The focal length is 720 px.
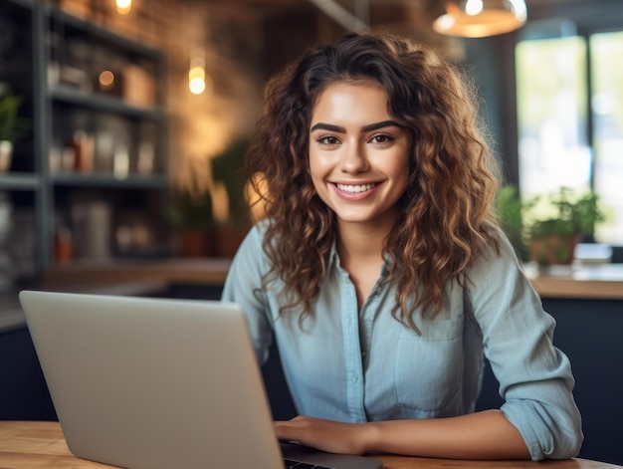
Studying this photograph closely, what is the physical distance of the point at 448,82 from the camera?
148cm

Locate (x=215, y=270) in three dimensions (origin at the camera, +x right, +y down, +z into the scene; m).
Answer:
(-0.38, 0.14, 2.86)

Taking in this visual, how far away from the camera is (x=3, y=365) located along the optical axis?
6.85 feet

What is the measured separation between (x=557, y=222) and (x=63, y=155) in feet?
7.25

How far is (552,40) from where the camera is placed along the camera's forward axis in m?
5.24

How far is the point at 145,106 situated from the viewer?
3.98 meters

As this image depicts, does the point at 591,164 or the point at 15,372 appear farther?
the point at 591,164

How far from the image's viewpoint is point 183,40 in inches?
189

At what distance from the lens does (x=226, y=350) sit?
2.67 ft

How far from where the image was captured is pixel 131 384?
917 millimetres

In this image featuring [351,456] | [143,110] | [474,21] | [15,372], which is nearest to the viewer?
[351,456]

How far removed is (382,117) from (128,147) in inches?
111

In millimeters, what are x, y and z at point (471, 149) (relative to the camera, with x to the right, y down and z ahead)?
(335, -177, 1503)

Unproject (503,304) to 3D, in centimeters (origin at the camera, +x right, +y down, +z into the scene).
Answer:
(35, 13, 130)

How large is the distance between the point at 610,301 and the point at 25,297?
186cm

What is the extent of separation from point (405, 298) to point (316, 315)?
205 millimetres

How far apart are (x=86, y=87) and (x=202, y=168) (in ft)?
2.84

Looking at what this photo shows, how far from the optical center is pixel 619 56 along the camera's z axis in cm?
504

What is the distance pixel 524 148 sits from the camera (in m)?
5.28

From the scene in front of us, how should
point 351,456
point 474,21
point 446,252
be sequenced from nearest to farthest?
1. point 351,456
2. point 446,252
3. point 474,21

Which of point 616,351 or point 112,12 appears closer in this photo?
point 616,351

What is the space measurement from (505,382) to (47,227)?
226 cm

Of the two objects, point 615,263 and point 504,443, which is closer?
point 504,443
